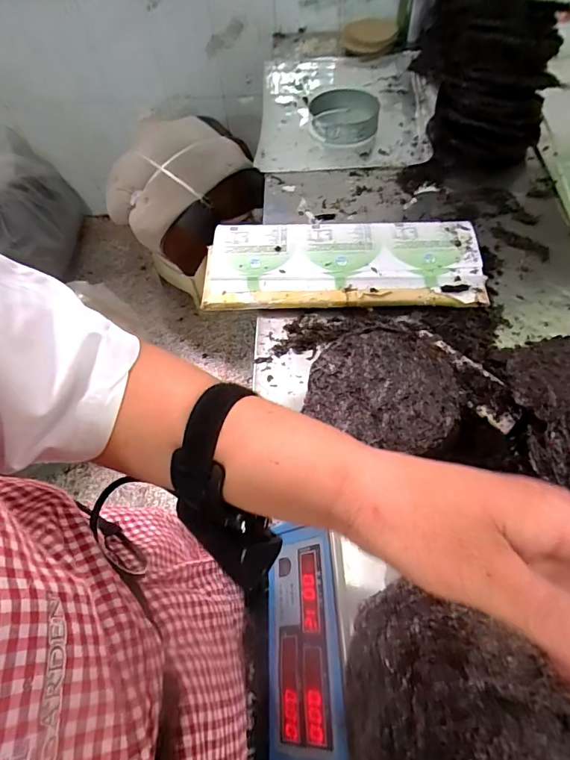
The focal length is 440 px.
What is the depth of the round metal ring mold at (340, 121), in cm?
113.0
